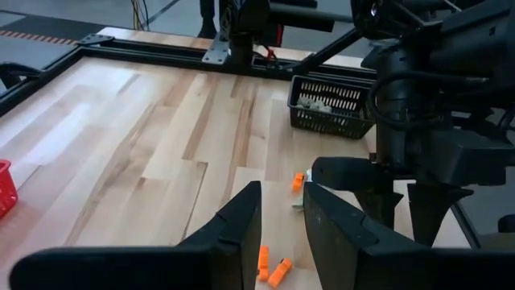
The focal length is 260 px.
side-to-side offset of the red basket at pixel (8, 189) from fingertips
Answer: 30.5cm left
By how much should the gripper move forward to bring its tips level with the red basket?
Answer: 17.0cm
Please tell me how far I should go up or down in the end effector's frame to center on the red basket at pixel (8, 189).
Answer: 9.4cm down
